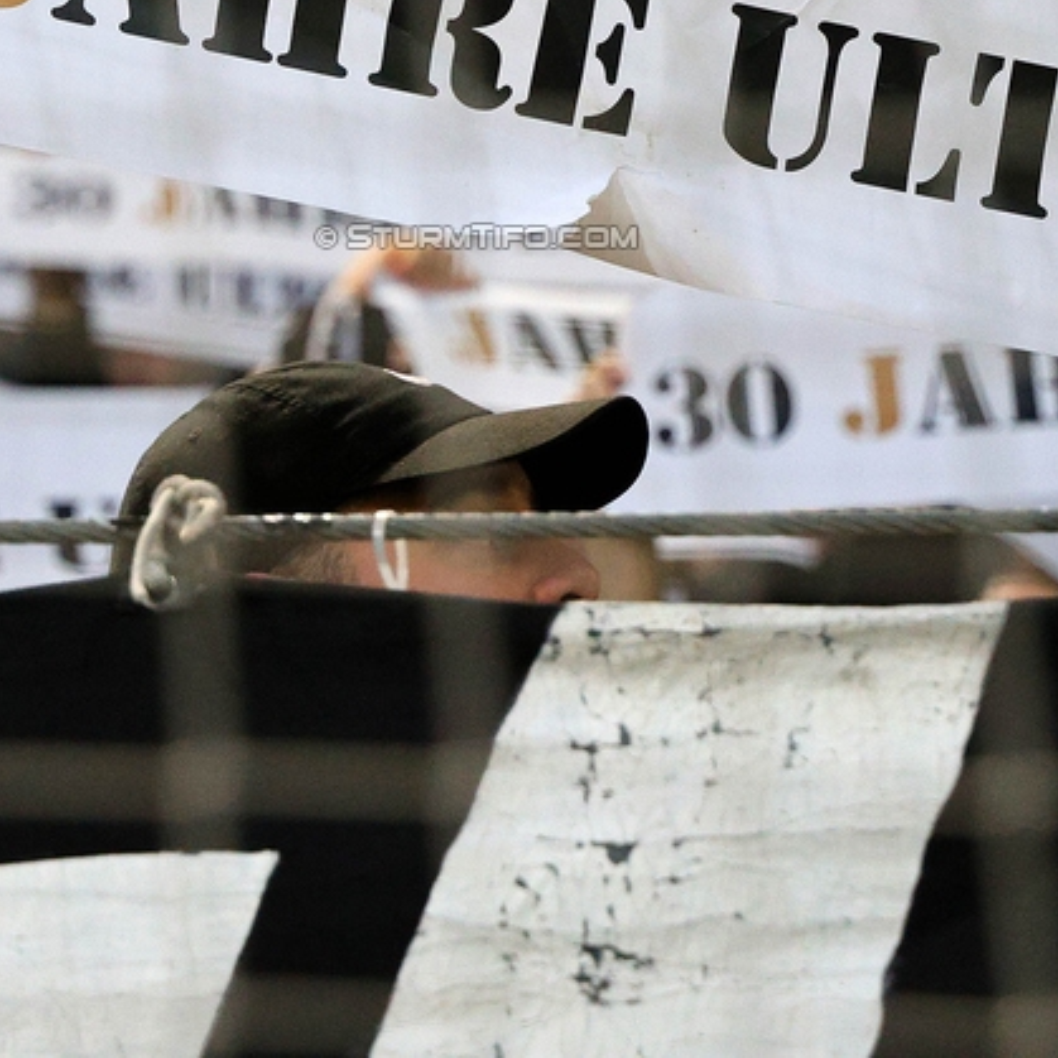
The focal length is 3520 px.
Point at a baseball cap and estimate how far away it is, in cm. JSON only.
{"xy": [382, 440], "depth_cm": 188.4}
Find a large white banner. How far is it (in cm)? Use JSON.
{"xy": [498, 26], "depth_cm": 162.8}
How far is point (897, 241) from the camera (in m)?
1.626
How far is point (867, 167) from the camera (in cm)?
162.8
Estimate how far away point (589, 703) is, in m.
1.532
